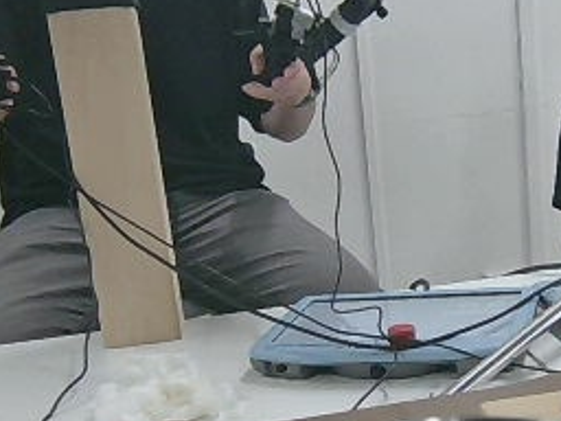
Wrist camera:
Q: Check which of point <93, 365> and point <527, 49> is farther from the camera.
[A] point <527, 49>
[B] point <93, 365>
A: A
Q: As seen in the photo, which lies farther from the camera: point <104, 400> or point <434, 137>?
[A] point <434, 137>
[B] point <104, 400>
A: A
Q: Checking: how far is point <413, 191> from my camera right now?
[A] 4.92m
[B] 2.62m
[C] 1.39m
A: B
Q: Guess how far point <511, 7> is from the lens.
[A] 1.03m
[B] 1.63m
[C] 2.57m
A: C
